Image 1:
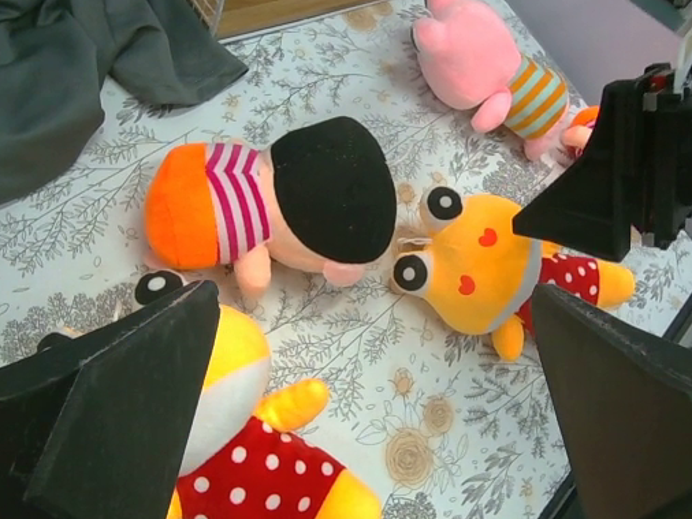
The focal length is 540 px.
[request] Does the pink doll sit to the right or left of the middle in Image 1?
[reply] Right.
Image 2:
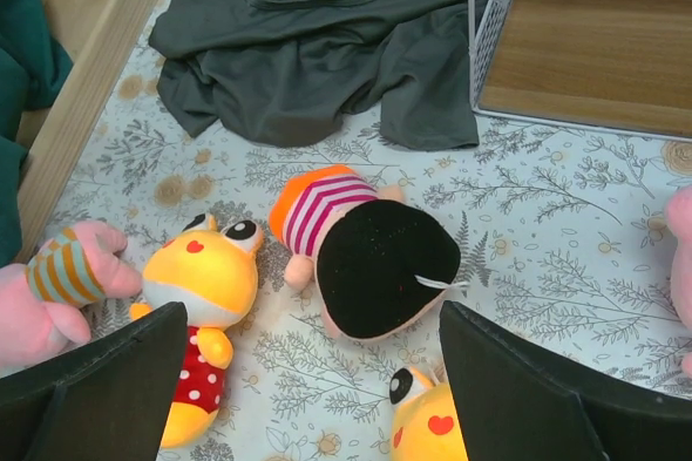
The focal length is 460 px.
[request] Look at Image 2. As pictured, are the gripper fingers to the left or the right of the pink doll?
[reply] Right.
